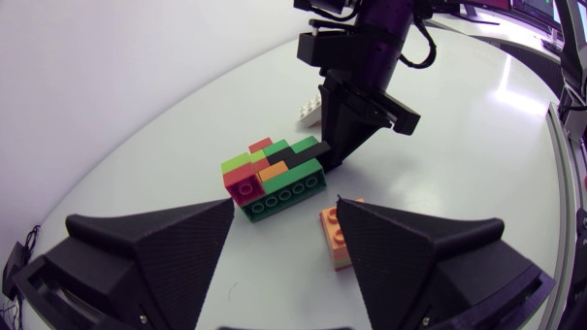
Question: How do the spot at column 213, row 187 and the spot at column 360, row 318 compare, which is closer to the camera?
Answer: spot at column 360, row 318

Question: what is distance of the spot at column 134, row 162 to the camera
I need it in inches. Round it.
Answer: 16

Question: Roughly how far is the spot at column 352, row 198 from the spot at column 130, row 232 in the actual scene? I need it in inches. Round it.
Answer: 9

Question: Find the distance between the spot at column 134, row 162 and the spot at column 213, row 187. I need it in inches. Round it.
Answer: 10

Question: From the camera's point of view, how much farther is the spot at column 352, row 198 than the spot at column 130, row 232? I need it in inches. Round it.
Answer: 7

